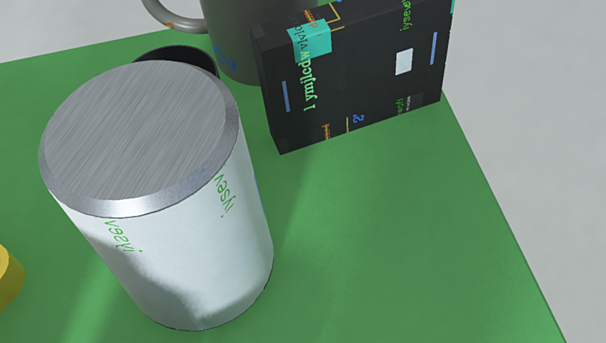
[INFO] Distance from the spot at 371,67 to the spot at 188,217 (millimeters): 146
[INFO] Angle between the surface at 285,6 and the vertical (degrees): 0
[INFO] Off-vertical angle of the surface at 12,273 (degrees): 0
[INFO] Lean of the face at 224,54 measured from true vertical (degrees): 1
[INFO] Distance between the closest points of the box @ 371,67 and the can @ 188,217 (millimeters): 40
